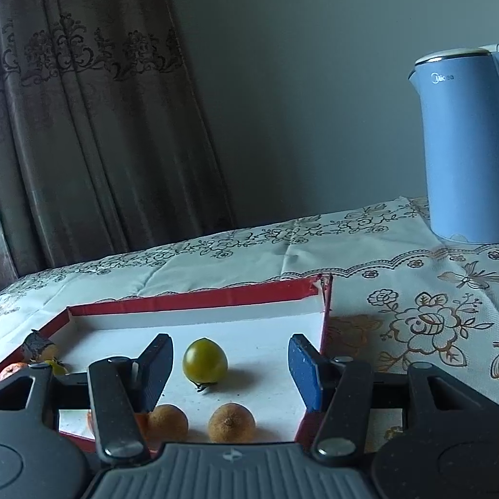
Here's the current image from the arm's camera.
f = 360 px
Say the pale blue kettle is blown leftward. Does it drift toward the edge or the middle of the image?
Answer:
The middle
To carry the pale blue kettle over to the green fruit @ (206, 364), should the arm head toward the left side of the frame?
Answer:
Yes
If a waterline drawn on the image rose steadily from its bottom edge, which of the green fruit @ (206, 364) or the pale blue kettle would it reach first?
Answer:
The green fruit
